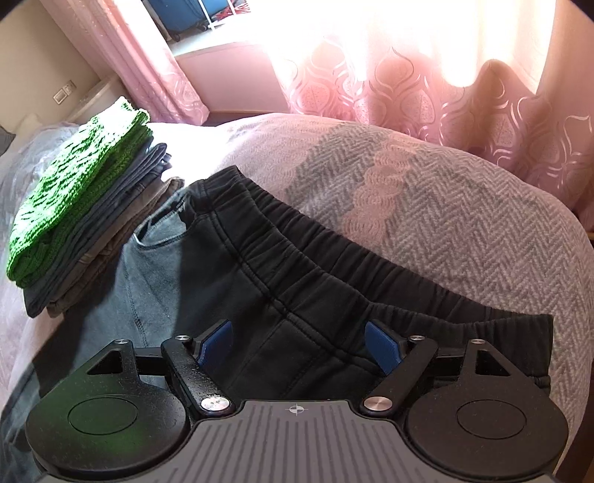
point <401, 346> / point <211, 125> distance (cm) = 156.4
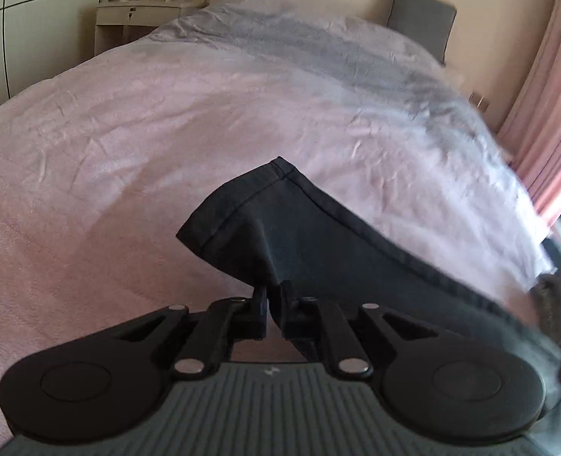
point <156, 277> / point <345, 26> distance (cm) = 121.7
